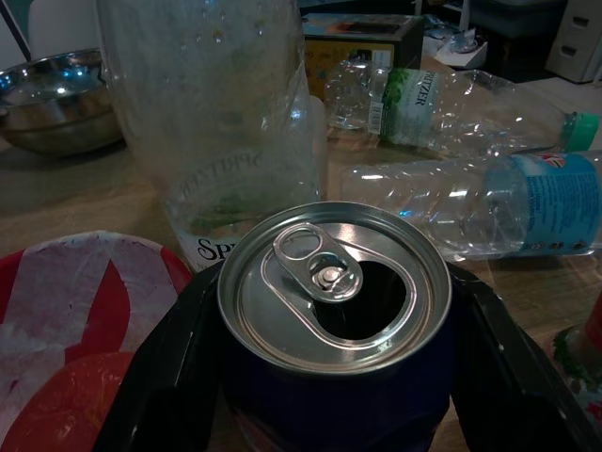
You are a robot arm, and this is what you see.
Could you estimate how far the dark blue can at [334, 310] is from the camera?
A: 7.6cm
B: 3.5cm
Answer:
A
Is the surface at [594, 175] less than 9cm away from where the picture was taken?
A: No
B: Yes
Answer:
A
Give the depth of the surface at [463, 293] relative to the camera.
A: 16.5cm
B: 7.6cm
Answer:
B
